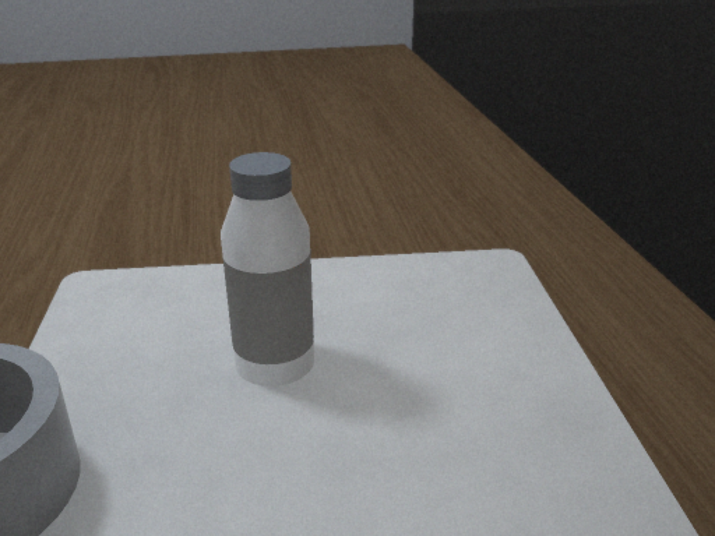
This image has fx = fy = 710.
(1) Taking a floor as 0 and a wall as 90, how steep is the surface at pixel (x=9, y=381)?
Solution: 90°
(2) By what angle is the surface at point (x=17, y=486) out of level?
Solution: 90°
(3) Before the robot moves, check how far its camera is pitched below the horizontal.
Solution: 30°
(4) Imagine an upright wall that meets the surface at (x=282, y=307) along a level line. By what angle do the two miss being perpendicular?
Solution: 90°
